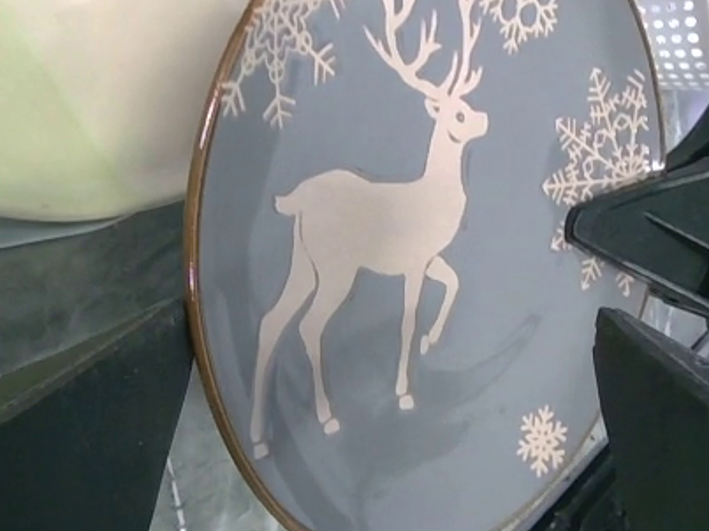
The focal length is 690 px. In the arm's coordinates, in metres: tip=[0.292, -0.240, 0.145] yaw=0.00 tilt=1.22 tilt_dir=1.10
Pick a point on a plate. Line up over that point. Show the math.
Plate: at (437, 71)
Going straight down, the gripper lands at: (287, 318)
Gap right in the image ≈ 0.043 m
Gap up in the image ≈ 0.073 m
Image right, in the arm's axes = (cos(yaw), sin(yaw)) = (cos(0.00), sin(0.00)) = (1.000, 0.000)
Image up, in the arm's axes = (-sin(yaw), cos(yaw)) = (0.000, 1.000)
Move = gap right × image right + gap up × image up = 0.043 × (1.000, 0.000) + 0.073 × (0.000, 1.000) = (0.043, 0.073) m
New position = tip + move = (0.292, -0.240) + (0.043, 0.073) = (0.335, -0.167) m
Length of the move = √(0.043² + 0.073²) = 0.085 m
Lined up before moving (within 0.02 m)? 0.085 ≥ 0.02, so no
